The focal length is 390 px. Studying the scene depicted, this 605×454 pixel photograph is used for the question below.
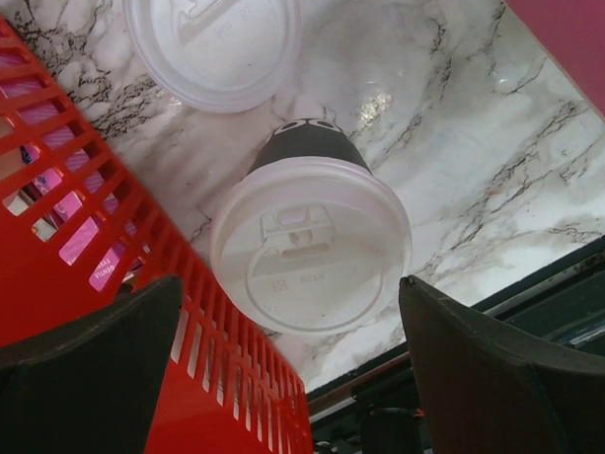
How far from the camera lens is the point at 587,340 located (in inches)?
13.91

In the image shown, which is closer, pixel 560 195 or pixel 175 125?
pixel 175 125

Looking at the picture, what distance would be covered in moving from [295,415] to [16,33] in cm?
33.4

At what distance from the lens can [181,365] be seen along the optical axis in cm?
21.2

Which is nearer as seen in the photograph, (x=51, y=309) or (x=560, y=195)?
(x=51, y=309)

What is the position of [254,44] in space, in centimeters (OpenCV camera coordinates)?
(-2.8, -10.5, 22.2)

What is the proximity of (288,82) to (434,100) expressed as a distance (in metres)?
0.09

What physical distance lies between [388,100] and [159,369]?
7.77 inches

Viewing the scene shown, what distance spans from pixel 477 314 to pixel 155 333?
0.307ft

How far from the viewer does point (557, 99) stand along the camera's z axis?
0.24 meters

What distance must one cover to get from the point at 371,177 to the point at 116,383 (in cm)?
11.1

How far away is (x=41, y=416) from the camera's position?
0.07 meters

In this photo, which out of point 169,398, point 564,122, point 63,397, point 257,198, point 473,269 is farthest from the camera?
point 473,269

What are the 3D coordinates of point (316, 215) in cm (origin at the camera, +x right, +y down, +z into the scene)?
(0.5, -0.4, 14.6)

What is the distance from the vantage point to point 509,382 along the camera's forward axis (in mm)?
67

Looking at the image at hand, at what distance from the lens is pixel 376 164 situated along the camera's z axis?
0.26 metres

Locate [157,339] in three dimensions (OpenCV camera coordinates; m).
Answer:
(-0.046, 0.035, 0.122)

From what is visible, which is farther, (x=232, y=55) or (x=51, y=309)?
(x=232, y=55)

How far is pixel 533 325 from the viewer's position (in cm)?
34.9

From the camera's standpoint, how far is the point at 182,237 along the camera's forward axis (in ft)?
0.95

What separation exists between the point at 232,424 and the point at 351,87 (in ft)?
0.72

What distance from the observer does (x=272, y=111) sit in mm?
244

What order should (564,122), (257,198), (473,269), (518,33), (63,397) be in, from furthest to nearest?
1. (473,269)
2. (564,122)
3. (518,33)
4. (257,198)
5. (63,397)
